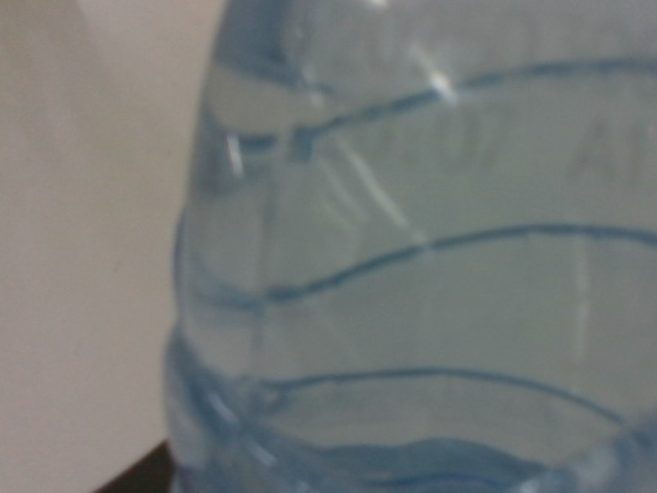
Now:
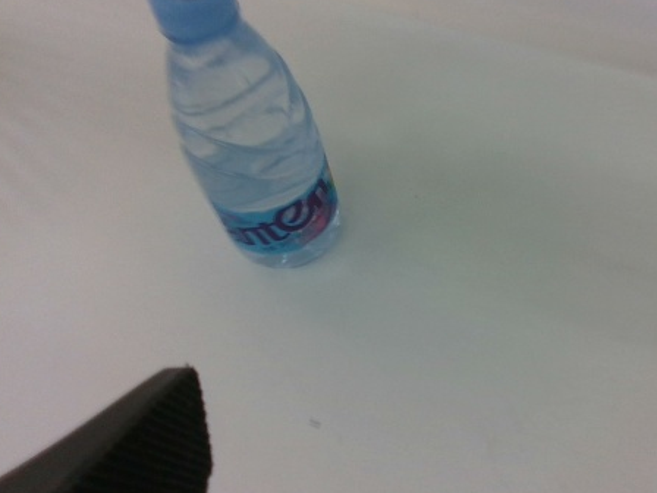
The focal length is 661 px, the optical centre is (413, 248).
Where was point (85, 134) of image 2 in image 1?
[45, 220]
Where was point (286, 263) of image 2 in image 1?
out of view
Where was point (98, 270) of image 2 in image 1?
out of view
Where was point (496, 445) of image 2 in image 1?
out of view
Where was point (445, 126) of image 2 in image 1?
out of view
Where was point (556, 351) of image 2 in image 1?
out of view
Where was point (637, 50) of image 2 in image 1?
out of view
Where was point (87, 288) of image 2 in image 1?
out of view
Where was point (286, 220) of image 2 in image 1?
out of view
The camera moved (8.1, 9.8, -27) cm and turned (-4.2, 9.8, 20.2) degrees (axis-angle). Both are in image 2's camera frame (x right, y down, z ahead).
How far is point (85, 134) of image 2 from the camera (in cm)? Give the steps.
Match in image 1: (45, 220)
Lens distortion: small
With the camera's turn undone = (45, 220) rotated by (4.2, -9.8, -20.2) degrees = (-111, 332)
Shift in y = 332 - 134 = 198 px
Pixels from centre = 332 - 248 = 84 px
Depth = (focal length × move down - pixels from centre × move ahead) / shift = (661 × 9.8 - 84 × (-27)) / 198 = (6477.8 - (-2268)) / 198 = 8745.8 / 198 = 44.2 cm
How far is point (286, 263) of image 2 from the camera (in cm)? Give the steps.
Match in image 1: out of view, so can't triangulate
Depth ≈ 38.3 cm
